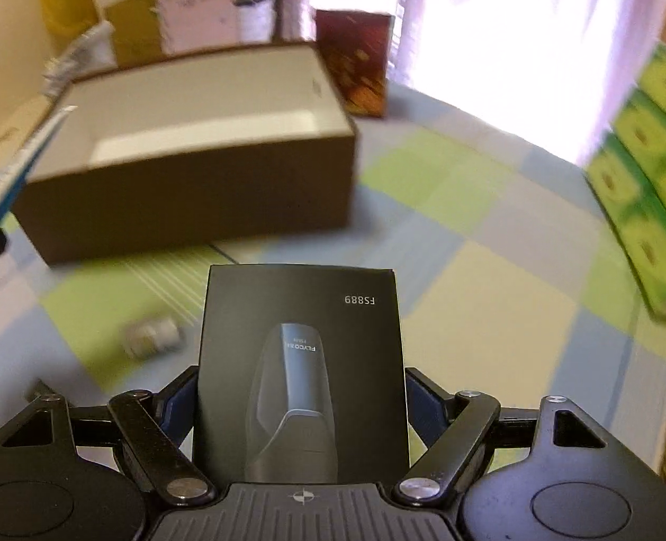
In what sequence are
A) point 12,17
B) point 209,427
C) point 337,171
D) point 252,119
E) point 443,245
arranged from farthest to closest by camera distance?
point 12,17 → point 252,119 → point 443,245 → point 337,171 → point 209,427

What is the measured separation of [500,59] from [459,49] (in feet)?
0.505

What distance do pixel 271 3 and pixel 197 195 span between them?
1.430 m

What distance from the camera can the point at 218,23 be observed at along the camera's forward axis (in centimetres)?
117.1

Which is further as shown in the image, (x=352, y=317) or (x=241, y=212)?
(x=241, y=212)

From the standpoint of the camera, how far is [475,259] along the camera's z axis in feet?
1.288

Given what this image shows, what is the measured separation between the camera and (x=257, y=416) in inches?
4.52

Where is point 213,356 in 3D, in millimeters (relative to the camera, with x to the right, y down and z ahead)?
(-39, 28, 124)

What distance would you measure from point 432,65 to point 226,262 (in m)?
1.308

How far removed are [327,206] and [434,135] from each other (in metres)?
0.258

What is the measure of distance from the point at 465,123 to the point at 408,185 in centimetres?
20.6

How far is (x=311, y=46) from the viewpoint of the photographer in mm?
459

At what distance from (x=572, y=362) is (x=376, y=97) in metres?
0.415

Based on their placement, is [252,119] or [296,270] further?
[252,119]

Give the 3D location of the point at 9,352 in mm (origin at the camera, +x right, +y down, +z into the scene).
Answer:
(-314, 79, 284)

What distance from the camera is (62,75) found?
876 millimetres

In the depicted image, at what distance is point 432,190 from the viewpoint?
45.6cm

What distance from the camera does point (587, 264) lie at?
39.7cm

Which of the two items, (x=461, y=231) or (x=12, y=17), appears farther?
(x=12, y=17)

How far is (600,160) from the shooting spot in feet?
1.511

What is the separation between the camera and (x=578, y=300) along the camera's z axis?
36.5 cm

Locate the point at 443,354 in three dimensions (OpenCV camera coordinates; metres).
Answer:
(0.095, 0.071, 0.325)

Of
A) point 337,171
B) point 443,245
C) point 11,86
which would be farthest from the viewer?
point 11,86
